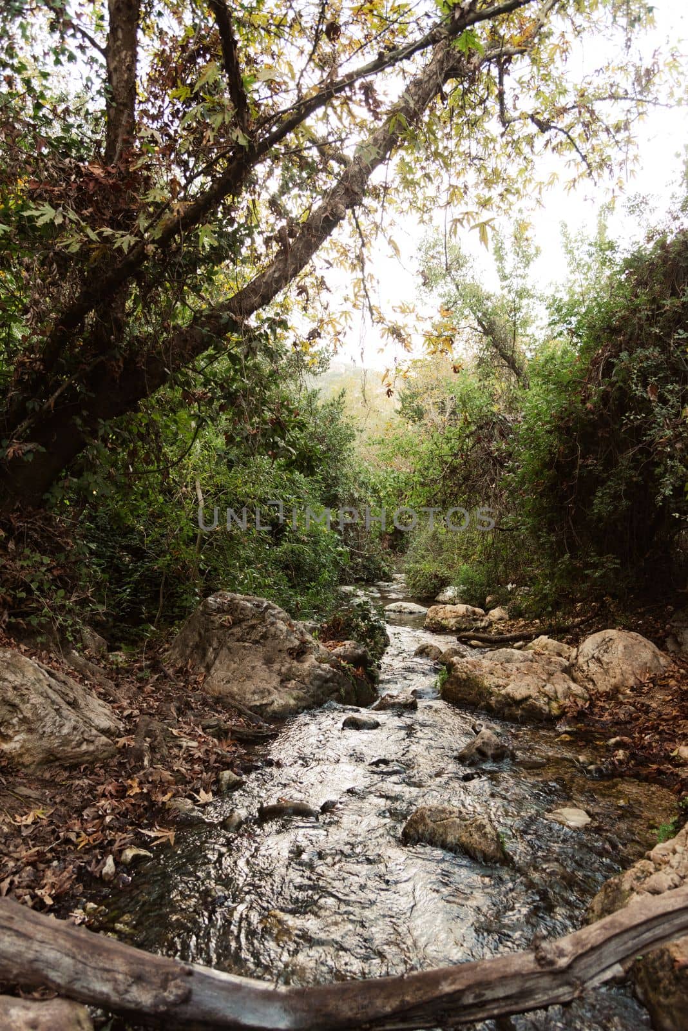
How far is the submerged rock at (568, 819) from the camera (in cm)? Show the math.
Edges: (547, 813), (588, 825)
Real span ≈ 31.6 cm
Span in the image = √((588 - 547)² + (825 - 813)²) = 43 px
Focal length ≈ 540 px
Distance from the camera = focal length × real span / span in the image = 540 × 31.6 / 43 = 396.8 cm
